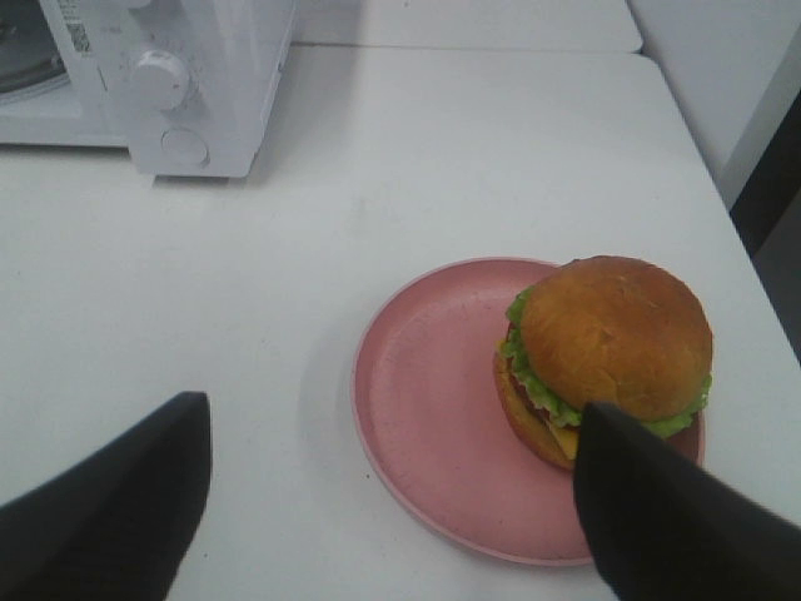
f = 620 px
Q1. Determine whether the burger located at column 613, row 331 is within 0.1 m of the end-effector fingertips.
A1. No.

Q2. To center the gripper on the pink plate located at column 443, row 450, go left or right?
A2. right

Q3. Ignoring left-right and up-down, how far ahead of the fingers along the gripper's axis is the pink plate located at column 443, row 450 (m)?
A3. 0.208

